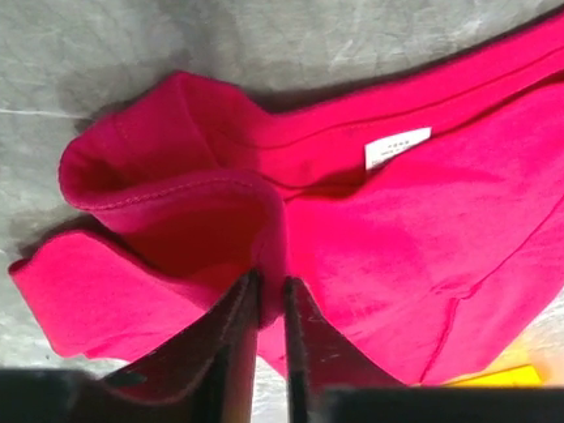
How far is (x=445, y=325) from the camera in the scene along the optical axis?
43.8 centimetres

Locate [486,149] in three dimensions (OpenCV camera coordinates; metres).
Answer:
(0.079, -0.024, 0.196)

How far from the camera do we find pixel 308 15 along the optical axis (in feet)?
0.441

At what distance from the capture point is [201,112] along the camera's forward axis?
15.0 centimetres

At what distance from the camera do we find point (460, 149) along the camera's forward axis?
192mm

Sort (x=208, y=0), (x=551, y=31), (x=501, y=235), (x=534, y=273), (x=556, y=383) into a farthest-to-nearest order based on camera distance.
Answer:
(x=556, y=383), (x=534, y=273), (x=501, y=235), (x=551, y=31), (x=208, y=0)

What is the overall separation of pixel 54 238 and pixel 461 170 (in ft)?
0.521

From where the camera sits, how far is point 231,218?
165mm

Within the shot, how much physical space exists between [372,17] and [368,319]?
21.5 centimetres

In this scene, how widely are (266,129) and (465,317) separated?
33.0 cm

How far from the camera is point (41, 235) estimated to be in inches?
7.66

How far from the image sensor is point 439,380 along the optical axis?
67.1 cm

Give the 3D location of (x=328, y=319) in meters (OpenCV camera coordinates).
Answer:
(0.028, 0.065, 0.307)

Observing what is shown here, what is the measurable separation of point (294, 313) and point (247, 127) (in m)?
0.068

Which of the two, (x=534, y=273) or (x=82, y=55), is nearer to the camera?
(x=82, y=55)

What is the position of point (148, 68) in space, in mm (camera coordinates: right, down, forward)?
(-36, -38, 138)

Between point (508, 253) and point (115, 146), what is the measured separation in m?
0.247

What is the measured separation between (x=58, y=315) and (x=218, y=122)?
0.454ft

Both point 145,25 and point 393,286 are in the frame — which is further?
point 393,286

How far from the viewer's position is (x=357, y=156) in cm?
18.5

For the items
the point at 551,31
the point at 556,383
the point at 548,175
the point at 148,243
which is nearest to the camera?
the point at 551,31

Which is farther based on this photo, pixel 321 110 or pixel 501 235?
pixel 501 235

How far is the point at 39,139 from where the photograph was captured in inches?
5.97
